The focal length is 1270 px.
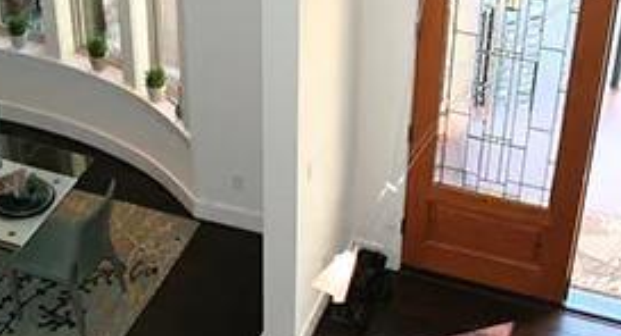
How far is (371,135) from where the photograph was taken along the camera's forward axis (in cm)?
783

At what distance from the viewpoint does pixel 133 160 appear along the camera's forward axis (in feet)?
30.3

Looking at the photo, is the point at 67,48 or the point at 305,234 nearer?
the point at 305,234

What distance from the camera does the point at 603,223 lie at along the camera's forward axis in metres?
8.98

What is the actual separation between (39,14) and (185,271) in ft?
8.15

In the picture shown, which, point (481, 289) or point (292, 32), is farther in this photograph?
point (481, 289)

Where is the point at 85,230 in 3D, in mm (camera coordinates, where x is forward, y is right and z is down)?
(7275, -1298, 362)

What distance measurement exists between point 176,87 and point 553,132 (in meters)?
2.76

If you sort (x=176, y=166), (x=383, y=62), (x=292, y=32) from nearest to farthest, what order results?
(x=292, y=32) → (x=383, y=62) → (x=176, y=166)

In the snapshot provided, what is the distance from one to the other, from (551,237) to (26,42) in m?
4.15

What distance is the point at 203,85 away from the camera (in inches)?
321

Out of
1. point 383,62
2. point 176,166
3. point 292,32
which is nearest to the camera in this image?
point 292,32

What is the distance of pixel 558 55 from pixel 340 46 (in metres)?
1.25

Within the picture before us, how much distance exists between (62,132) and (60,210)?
3.07 feet

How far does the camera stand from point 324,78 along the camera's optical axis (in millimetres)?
6921

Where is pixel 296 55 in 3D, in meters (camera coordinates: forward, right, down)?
(6.35, -0.07, -0.56)

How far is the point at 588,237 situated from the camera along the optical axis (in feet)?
29.0

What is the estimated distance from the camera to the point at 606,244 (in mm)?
8791

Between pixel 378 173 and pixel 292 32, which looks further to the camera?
pixel 378 173

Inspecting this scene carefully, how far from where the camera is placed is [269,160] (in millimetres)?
6823

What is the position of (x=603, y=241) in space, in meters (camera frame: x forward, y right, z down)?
(8.81, 1.98, 0.49)

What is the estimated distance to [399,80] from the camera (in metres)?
7.56

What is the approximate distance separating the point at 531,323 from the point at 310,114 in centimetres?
217
